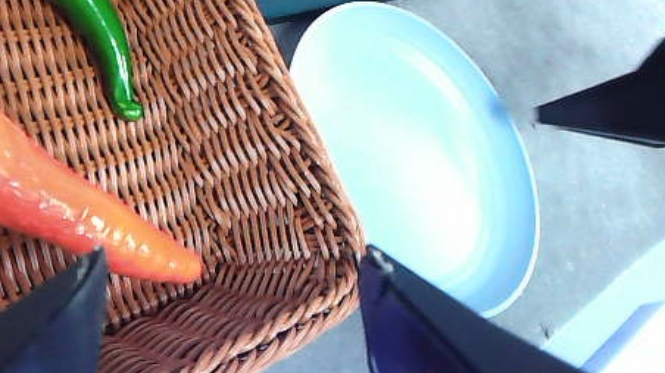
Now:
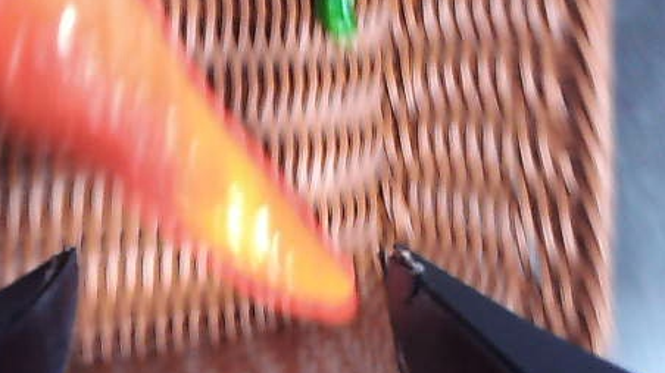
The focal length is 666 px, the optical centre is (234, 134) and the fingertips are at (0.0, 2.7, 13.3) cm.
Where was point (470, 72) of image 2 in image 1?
[221, 113]
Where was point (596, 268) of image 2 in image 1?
[336, 192]
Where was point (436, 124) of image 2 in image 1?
[217, 152]
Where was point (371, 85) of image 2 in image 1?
[169, 144]
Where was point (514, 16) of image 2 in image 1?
[230, 72]
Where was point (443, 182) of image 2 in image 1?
[236, 186]
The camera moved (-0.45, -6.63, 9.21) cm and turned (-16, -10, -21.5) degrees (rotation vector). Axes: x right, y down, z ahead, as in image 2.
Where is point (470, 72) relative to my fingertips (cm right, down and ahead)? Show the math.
Match in image 1: (221, 113)
Lens distortion: small
With the camera's turn undone = (221, 113) rotated by (16, 10, 21.5) degrees = (384, -58)
Shift in y = -58 - 72 = -130 px
Pixels from centre = -58 - 134 = -192 px
Depth = (focal length * move down - pixels from centre * move ahead) / shift = (666 * (-6.63) - (-192) * 9.21) / (-130) = (-4415.58 - (-1768.32)) / (-130) = -2647.26 / (-130) = 20.4 cm
Right of the camera = (x - centre x) * depth / focal length = (470 - 234) * 20.4 / 666 = 7.2 cm
Down from the camera = (y - centre y) * depth / focal length = (72 - 134) * 20.4 / 666 = -1.9 cm
From the fingertips = (right, down, depth) - fingertips = (7.2, -1.9, 20.4) - (0.0, 2.7, 13.3) = (7.2, -4.6, 7.1) cm
Would the fingertips close on that exact spot? no
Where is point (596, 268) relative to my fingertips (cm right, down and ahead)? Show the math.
Match in image 1: (336, 192)
Lens distortion: small
With the camera's turn undone = (336, 192) rotated by (16, 10, 21.5) degrees = (464, 65)
Shift in y = 65 - 268 = -203 px
Pixels from centre = 65 - 134 = -69 px
Depth = (focal length * move down - pixels from centre * move ahead) / shift = (666 * (-6.63) - (-69) * 9.21) / (-203) = (-4415.58 - (-635.49)) / (-203) = -3780.09 / (-203) = 18.6 cm
Right of the camera = (x - centre x) * depth / focal length = (596 - 234) * 18.6 / 666 = 10.1 cm
Down from the camera = (y - centre y) * depth / focal length = (268 - 134) * 18.6 / 666 = 3.7 cm
From the fingertips = (right, down, depth) - fingertips = (10.1, 3.7, 18.6) - (0.0, 2.7, 13.3) = (10.1, 1.0, 5.3) cm
Would the fingertips close on that exact spot? no
